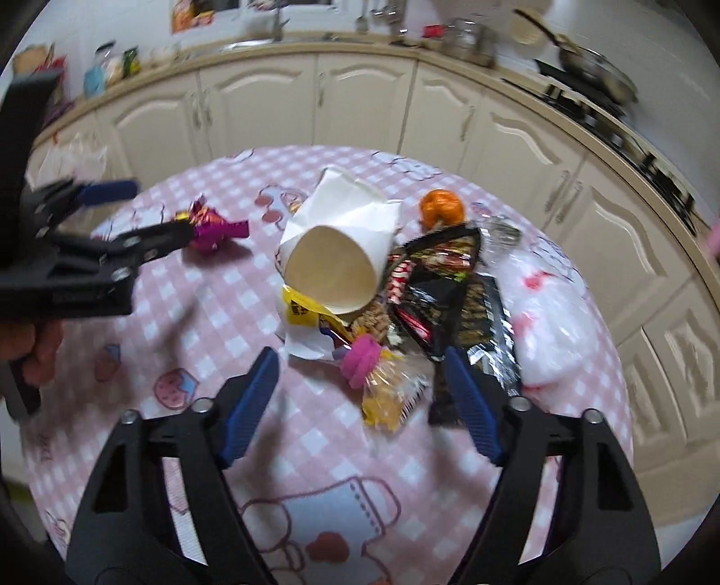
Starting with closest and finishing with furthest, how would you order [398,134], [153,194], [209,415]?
1. [209,415]
2. [153,194]
3. [398,134]

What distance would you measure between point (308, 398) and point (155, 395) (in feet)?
0.318

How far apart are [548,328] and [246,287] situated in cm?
19.5

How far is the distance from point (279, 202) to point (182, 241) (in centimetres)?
11.7

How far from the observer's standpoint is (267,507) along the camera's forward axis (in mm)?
97

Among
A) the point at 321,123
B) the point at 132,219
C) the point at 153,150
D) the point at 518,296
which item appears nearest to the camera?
the point at 518,296

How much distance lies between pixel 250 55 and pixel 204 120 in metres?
0.289

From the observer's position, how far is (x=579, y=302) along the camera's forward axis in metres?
0.142

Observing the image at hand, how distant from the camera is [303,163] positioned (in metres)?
0.284

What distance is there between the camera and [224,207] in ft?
0.752

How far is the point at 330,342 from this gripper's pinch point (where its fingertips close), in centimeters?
1.7

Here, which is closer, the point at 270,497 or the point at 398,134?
the point at 270,497

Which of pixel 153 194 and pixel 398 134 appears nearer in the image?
pixel 153 194

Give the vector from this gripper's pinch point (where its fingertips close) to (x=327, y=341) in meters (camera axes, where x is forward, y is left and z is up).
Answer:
(0.002, 0.018, 0.006)

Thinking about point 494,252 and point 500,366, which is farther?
point 494,252

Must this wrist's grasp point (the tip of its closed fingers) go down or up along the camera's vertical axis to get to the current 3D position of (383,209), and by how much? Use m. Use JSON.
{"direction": "up", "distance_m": 0.082}

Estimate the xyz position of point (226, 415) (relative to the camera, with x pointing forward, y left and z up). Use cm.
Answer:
(6.8, 4.0, -4.1)

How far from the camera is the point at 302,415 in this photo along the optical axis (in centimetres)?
13.3

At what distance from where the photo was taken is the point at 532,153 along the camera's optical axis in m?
0.624

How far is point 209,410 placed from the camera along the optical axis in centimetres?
6.7

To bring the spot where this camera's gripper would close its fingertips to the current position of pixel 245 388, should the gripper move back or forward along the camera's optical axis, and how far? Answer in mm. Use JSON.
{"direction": "back", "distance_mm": 48}

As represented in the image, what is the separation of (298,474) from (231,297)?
0.120 metres

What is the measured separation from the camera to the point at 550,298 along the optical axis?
15.2cm

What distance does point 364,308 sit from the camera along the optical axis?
0.493 feet

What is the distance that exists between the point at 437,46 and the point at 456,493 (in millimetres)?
1775

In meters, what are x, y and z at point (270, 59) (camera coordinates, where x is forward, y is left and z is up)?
(0.704, 0.319, 0.759)

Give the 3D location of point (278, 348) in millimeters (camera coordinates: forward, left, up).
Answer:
(156, 49, -42)
